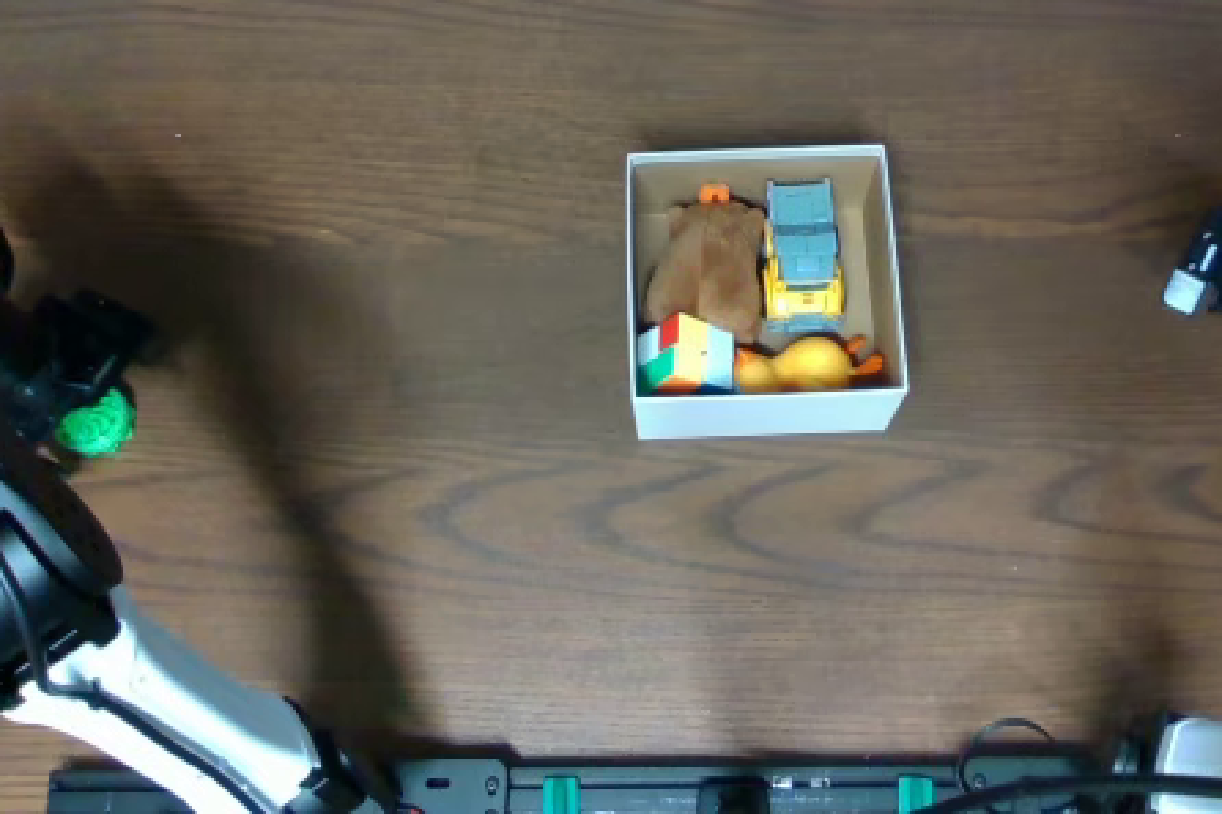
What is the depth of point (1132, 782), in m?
0.703
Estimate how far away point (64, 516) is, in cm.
50.8
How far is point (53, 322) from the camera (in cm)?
83.5
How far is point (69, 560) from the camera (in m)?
0.489
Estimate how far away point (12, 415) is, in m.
0.801
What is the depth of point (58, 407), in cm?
81.2
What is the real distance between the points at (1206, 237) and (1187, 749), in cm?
29.7
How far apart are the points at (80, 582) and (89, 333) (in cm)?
38.3
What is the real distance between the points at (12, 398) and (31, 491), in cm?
32.5
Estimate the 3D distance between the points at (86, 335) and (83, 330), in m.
0.005
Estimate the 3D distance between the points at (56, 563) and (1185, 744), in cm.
56.1
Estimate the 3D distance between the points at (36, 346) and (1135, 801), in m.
0.705
